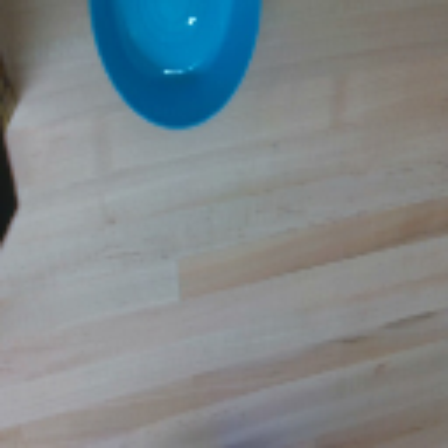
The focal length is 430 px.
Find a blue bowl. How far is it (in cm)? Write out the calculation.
Location: (176, 64)
Edges: (106, 64), (246, 64)
Apparent size = 246 - 106 = 140 px
Actual size ≈ 10.8 cm
Depth = focal length · actual size / apparent size = 430 · 10.8 / 140 = 33.2 cm
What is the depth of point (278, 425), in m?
0.532
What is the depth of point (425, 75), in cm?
41.7
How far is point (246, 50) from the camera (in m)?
0.341
